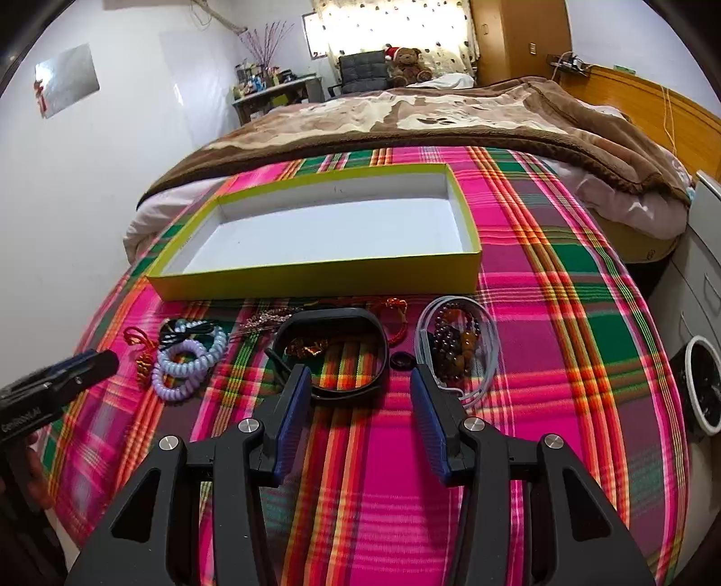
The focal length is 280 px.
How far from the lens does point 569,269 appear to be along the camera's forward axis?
0.549 feet

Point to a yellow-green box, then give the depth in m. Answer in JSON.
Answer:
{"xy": [316, 282], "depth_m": 0.178}

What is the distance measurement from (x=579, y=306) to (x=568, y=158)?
1.560 ft

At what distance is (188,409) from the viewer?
0.146 meters

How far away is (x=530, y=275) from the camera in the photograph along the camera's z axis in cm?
17.1

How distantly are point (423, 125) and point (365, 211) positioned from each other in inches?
26.47

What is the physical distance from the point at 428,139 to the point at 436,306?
0.470m

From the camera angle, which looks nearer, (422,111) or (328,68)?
(422,111)

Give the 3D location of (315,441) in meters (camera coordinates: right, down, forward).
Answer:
(-0.021, 0.069, 0.126)

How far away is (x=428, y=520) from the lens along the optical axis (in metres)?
0.090

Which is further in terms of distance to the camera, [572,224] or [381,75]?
[381,75]

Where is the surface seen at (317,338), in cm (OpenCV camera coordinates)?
(-2.4, 2.1, 15.9)

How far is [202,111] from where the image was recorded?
1.486 m

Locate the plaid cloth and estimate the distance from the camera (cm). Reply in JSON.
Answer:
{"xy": [563, 293], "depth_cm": 15.5}

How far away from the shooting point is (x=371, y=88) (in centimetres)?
181.4

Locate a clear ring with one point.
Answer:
(455, 343)

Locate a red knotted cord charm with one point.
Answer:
(143, 365)

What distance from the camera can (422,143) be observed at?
46.9 centimetres

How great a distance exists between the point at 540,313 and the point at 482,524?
14.8 centimetres

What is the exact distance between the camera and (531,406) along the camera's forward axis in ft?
0.376

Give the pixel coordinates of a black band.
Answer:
(336, 347)

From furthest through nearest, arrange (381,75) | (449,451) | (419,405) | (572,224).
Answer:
(381,75) > (572,224) > (419,405) > (449,451)
